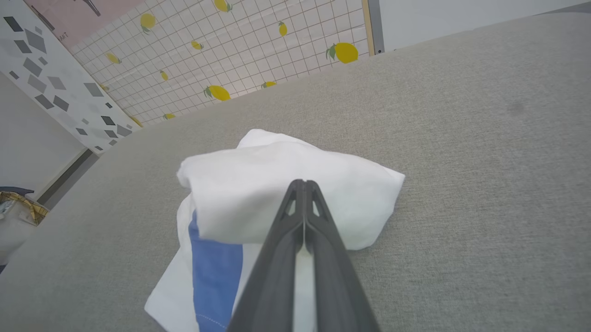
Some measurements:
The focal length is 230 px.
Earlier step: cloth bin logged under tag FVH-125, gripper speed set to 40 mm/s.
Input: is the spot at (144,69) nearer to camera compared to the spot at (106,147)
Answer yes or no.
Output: yes
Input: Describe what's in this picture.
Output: A dark two-fingered gripper points at a crumpled white and blue cloth on a grey fabric-like surface, with a lemon-patterned grid panel behind it.
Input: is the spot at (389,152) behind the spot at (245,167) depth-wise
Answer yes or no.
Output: yes
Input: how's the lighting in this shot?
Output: Soft and a bit dim
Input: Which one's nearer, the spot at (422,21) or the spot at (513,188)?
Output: The spot at (513,188) is closer to the camera.
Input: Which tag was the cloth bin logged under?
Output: The cloth bin was logged under tag FVH-125.
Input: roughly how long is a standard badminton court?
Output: About 13.4 m
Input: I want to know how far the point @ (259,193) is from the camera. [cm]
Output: Somewhere near 10.6 cm.
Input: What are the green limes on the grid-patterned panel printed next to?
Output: They're yellow lemons, not green limes.
